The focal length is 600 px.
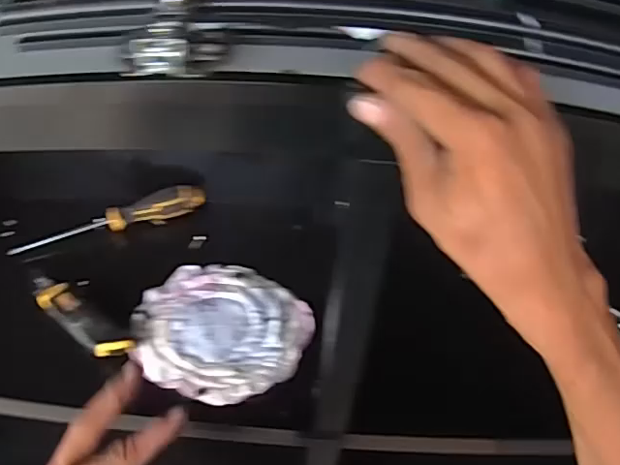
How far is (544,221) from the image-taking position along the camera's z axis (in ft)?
0.788

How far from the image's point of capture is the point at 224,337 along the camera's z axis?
1.799ft

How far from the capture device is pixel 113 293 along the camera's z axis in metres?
0.584

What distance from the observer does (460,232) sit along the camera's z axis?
0.247m

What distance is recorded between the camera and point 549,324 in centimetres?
24.9

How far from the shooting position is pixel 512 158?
0.231 m

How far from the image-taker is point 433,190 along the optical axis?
0.836ft
